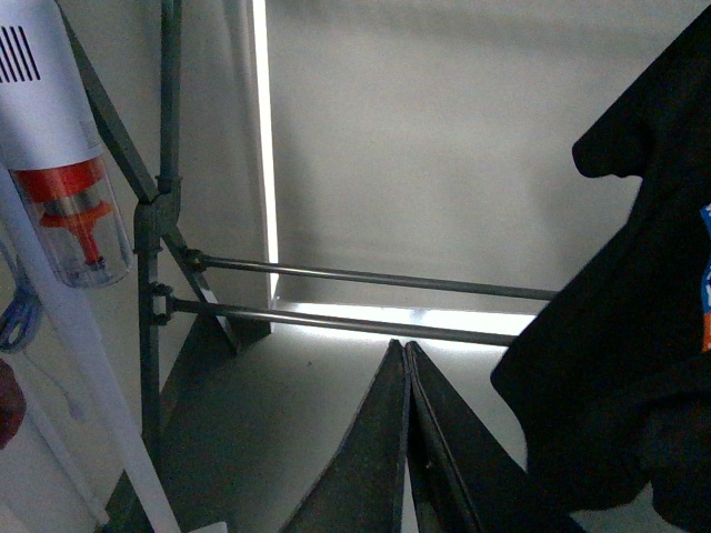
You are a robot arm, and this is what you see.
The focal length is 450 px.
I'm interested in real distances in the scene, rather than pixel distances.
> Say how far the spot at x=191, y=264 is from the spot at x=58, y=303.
51.7 cm
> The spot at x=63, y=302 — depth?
58.0 cm
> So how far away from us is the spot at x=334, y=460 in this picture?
6.5 cm
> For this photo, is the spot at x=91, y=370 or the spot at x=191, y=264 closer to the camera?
The spot at x=91, y=370
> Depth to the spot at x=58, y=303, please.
57.9 cm
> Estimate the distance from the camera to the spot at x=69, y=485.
89.1 cm
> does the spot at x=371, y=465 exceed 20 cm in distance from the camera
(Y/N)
N
